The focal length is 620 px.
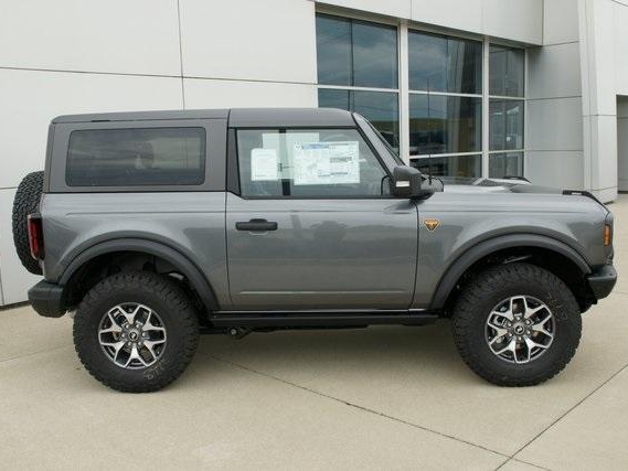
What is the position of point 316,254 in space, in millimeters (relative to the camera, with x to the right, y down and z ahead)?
(14, 121, 4040)

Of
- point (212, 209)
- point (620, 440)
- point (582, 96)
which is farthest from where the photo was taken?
point (582, 96)

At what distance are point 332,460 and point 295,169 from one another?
6.09 feet

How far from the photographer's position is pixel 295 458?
3239 millimetres

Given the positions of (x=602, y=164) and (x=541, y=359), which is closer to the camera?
(x=541, y=359)

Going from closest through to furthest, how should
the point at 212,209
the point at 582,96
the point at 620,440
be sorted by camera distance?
the point at 620,440 → the point at 212,209 → the point at 582,96

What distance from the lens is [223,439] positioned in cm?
347

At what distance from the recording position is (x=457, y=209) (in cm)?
409

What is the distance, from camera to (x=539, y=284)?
402 cm

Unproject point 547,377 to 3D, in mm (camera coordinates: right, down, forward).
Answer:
(1522, 927, 4092)

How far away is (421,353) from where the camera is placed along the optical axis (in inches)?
191

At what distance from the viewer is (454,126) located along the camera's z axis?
43.6 ft

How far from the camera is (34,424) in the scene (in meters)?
3.70

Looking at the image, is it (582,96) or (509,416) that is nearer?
(509,416)

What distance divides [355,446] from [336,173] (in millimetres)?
1726

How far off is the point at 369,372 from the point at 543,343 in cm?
119

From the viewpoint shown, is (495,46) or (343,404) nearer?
(343,404)

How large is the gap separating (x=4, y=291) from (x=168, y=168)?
331cm

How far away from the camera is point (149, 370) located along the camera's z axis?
13.3 ft

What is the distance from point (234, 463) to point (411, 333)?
2.50m

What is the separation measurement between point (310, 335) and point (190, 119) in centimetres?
217

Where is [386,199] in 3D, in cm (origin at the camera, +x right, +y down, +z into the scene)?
(48, -24, 410)

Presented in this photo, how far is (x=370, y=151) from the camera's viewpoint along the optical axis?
4129 mm
